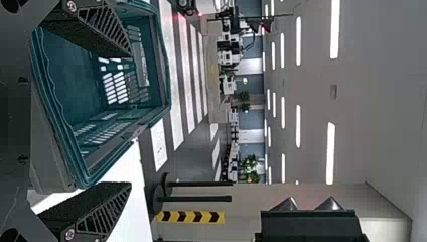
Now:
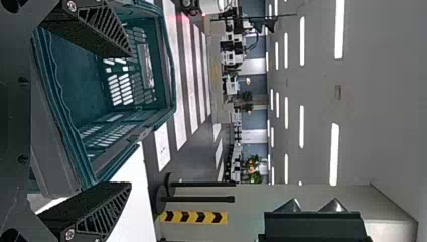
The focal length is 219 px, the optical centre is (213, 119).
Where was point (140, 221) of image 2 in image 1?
[136, 220]
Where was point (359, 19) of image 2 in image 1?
[354, 19]
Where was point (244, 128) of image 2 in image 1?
[241, 128]
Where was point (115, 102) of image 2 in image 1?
[110, 100]
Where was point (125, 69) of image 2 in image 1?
[120, 67]
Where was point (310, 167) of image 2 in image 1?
[307, 167]
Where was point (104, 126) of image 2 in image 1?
[98, 124]
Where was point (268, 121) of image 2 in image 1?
[265, 121]
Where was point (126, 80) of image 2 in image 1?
[121, 78]
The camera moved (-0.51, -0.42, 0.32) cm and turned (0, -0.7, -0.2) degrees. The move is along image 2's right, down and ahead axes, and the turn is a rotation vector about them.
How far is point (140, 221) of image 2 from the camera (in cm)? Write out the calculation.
Same point in image 1: (136, 220)
Lens distortion: small
Corrected for the turn = (136, 220) rotated by (0, 0.7, 0.2) degrees = (139, 219)
Shift in y = 219 − 221 = -2 px, too small to triangulate
Estimated depth ≈ 61.7 cm
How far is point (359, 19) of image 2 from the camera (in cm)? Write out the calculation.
Same point in image 1: (354, 19)
Lens distortion: small
Corrected for the turn = (354, 19) rotated by (0, 0.7, 0.2) degrees = (358, 19)
Shift in x = 358 − 359 = -1 px, too small to triangulate
Estimated depth ≈ 310.2 cm
